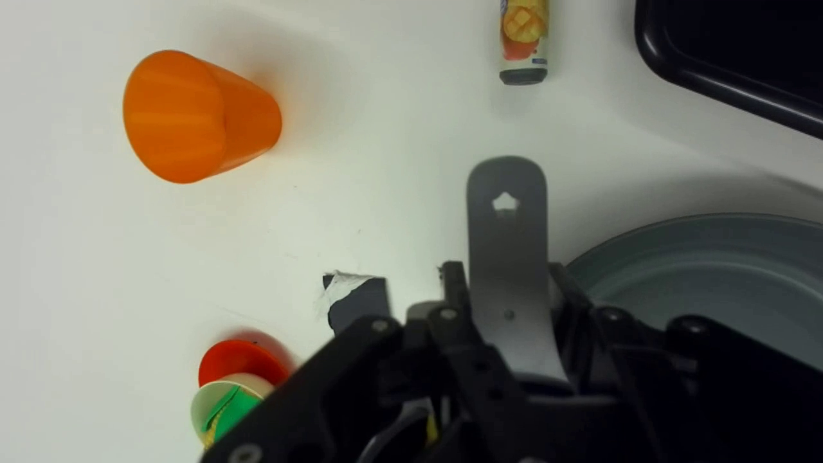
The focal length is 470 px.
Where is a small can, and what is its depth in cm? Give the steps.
Position in the image: (524, 42)
Edge pixels: (500, 42), (547, 43)
Span in the image = sqrt((547 - 500)^2 + (43 - 42)^2) = 47 px
Actual span ≈ 2.6 cm
Distance = focal length * actual span / span in the image = 470 * 2.6 / 47 = 26.0 cm
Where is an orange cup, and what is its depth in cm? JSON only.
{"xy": [193, 119], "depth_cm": 34.0}
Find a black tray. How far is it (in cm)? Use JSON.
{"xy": [739, 58], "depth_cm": 24.1}
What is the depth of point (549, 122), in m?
0.296
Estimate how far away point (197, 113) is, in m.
0.342
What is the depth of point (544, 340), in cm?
14.2
